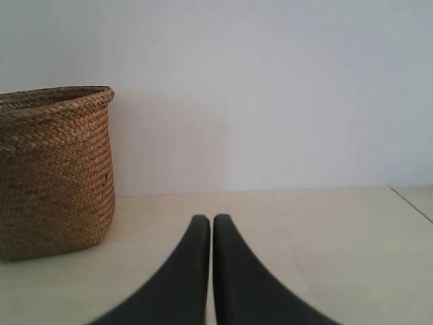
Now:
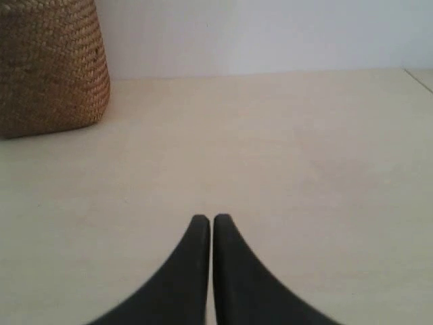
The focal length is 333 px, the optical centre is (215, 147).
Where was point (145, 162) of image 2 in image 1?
hidden
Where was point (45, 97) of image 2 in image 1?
[54, 220]
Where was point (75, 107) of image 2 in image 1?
[80, 230]
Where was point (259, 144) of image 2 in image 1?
hidden
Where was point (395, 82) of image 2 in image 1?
[383, 200]
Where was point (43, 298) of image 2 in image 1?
out of view
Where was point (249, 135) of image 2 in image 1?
hidden
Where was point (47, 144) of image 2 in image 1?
[48, 267]
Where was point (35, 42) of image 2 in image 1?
[52, 173]
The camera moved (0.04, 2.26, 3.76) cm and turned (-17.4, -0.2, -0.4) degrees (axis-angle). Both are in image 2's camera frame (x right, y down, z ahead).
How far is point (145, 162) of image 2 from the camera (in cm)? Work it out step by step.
Same point in image 1: hidden, so can't triangulate
Depth by eye: about 43.6 cm
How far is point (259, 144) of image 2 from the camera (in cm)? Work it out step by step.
Same point in image 1: hidden, so can't triangulate
Depth by eye: about 45.6 cm
